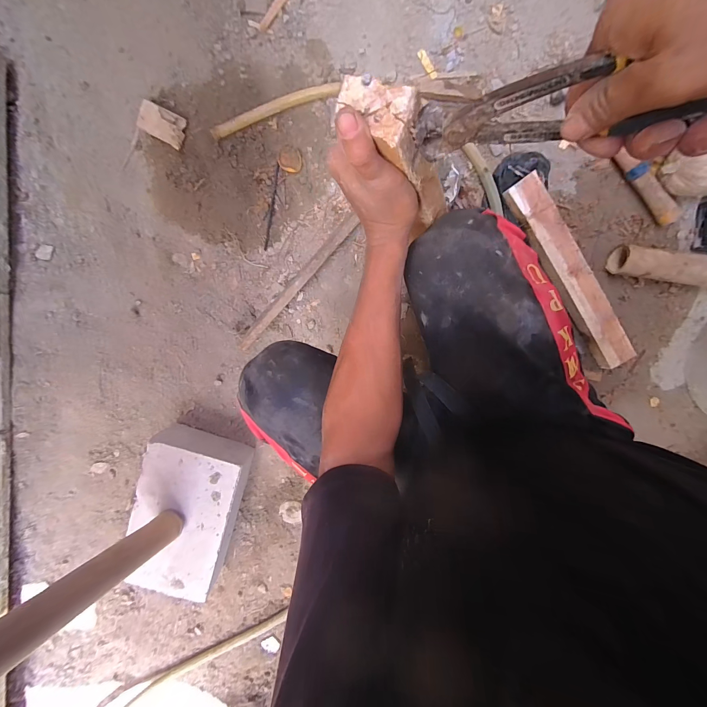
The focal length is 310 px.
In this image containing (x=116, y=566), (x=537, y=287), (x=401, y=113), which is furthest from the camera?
(x=116, y=566)

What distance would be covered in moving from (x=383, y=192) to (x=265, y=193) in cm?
48.7

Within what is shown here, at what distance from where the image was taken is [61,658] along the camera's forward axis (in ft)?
2.604

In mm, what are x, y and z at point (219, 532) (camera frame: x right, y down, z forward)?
(-282, 377, 664)

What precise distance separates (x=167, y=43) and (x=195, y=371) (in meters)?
0.667

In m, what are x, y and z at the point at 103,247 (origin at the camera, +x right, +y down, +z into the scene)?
(-0.552, -0.234, 0.694)

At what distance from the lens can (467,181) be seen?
0.626 m

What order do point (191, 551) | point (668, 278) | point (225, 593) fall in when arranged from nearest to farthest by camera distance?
point (668, 278)
point (191, 551)
point (225, 593)

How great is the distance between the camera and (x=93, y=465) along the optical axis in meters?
0.737

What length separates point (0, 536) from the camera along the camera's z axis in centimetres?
70.5

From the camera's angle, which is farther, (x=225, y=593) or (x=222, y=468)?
(x=225, y=593)

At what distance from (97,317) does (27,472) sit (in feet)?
1.292

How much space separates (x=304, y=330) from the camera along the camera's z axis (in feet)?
2.274

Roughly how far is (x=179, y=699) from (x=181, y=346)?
928 mm

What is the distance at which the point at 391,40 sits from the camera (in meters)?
0.607

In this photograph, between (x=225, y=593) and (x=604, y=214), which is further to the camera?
(x=225, y=593)

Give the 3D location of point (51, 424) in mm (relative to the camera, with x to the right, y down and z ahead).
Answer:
(-698, 164, 727)

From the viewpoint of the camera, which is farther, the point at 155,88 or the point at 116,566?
the point at 155,88

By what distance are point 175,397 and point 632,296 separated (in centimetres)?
100.1

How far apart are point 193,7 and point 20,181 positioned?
1.641 ft

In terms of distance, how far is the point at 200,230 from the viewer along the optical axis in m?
0.678

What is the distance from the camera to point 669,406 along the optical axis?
652mm

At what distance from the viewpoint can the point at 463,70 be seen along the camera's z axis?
1.976ft
